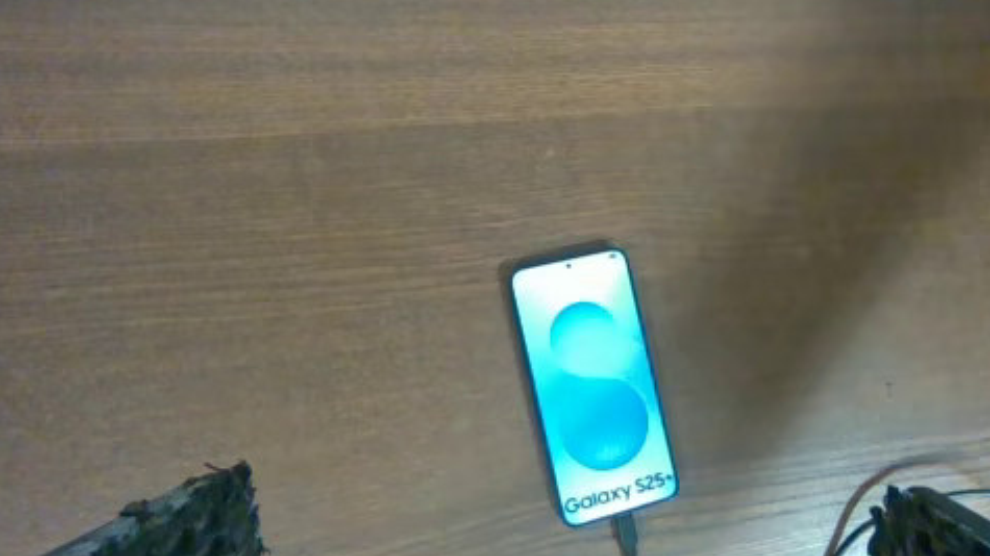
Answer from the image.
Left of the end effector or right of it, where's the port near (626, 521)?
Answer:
right
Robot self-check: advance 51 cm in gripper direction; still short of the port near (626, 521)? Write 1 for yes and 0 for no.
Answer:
0
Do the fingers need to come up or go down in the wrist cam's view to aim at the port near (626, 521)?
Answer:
down
